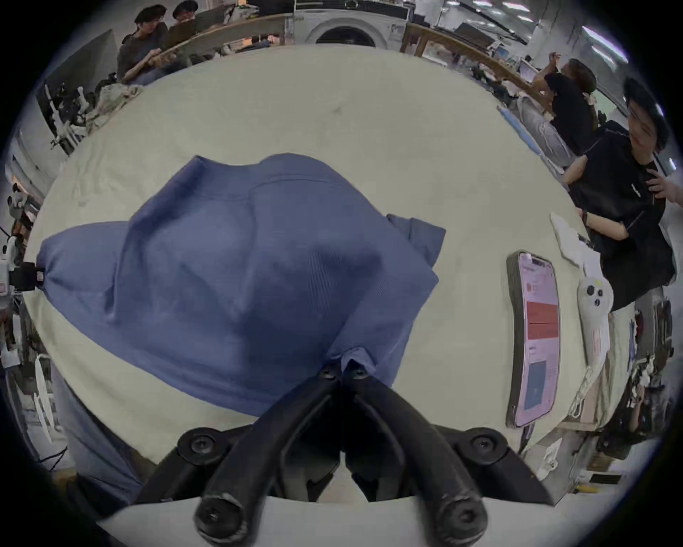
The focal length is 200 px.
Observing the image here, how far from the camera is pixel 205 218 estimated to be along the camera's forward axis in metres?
0.130

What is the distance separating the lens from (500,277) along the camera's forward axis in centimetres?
14.1

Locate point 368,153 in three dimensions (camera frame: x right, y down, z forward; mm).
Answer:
(25, -113, 167)

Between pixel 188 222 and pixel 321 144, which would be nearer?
pixel 188 222

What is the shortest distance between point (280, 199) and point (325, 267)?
6.1cm

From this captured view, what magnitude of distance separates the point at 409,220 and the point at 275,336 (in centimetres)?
12.7

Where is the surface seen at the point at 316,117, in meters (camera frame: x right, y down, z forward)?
(-0.028, -0.175, 0.182)

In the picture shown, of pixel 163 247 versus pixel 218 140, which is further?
pixel 218 140

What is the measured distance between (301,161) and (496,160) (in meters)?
0.276

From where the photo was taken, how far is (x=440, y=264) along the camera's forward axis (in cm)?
13.8

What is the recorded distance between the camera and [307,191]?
0.139 m

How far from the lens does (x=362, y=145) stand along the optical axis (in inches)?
6.69

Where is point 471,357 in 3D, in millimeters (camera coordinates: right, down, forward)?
(94, 60, 118)

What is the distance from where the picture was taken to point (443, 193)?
0.527 feet

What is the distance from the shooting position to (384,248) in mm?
136

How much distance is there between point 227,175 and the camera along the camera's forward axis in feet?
0.455

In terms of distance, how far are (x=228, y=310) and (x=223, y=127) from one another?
0.210 metres

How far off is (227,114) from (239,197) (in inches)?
6.67

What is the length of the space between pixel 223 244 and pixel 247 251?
0.019 meters

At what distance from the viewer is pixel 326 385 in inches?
3.15
